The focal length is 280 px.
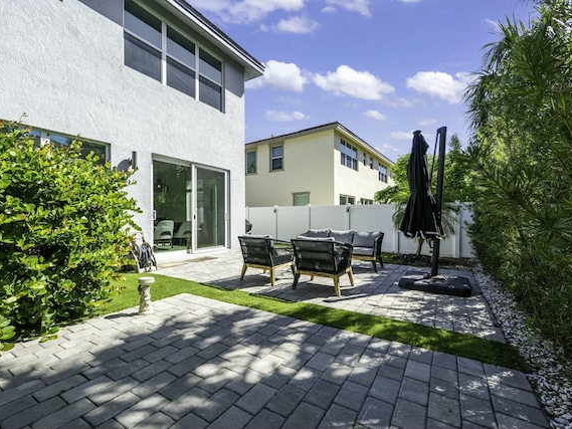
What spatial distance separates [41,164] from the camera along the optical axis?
2.97 m

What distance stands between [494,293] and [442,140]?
9.93 feet

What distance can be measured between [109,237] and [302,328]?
2775mm

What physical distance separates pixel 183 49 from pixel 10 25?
400 centimetres

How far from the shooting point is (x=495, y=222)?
4.50 m

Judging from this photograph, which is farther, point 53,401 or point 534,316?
point 534,316

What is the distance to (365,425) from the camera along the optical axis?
1.90m

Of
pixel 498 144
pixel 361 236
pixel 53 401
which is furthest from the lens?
pixel 361 236

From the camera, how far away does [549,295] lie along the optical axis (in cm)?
245

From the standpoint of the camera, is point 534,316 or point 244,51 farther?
point 244,51

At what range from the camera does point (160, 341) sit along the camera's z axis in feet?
10.5

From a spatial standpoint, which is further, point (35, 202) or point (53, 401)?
point (35, 202)

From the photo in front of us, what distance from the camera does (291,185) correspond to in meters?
16.4

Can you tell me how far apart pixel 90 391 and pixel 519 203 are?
3.22 meters

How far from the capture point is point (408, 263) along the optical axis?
827cm

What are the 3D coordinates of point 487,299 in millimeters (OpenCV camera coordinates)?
(3459, 1466, 4740)

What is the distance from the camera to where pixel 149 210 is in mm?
7445

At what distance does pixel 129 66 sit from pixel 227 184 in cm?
436

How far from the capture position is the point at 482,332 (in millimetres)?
3453

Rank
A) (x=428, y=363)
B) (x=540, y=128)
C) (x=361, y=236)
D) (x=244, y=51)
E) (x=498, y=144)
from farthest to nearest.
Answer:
(x=244, y=51), (x=361, y=236), (x=498, y=144), (x=428, y=363), (x=540, y=128)

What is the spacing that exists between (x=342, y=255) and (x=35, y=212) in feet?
14.4

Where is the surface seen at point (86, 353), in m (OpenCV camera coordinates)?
(-2.00, 1.39, 2.91)

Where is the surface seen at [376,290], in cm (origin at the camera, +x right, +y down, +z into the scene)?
(172, 145, 530)
